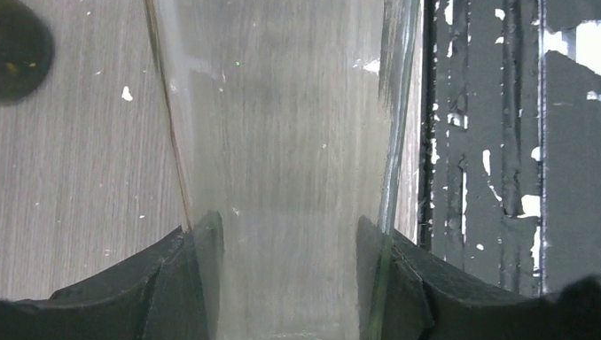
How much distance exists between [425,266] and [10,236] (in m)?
0.285

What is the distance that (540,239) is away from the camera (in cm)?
21.2

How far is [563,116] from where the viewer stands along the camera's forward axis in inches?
8.49

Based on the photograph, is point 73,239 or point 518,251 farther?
point 73,239

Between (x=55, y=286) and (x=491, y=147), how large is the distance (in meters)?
0.290

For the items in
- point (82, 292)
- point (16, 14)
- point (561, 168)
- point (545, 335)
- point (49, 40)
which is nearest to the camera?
point (545, 335)

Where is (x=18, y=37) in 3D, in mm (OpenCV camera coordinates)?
(-176, -83, 236)

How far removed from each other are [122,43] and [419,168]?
21.3 cm

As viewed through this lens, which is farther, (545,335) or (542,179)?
(542,179)

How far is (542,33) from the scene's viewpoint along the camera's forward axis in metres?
0.223

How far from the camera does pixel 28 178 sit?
0.260 metres

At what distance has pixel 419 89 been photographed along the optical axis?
0.760 ft

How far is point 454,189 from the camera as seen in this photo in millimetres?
222

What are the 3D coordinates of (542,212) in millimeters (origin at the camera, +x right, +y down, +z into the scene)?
(135, 23, 213)

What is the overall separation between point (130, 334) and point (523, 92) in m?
0.235

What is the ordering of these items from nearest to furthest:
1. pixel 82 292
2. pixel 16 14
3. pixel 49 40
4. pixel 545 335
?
1. pixel 545 335
2. pixel 82 292
3. pixel 16 14
4. pixel 49 40

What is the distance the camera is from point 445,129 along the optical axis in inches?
8.92

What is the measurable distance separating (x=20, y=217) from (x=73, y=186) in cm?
4.5

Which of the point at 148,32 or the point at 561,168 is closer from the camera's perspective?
the point at 561,168

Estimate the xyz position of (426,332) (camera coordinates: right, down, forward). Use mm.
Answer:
(23, 30, 69)

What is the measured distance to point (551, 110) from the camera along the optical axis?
21.7cm

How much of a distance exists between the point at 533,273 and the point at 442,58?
0.436 feet

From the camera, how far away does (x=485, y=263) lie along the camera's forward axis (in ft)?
0.707
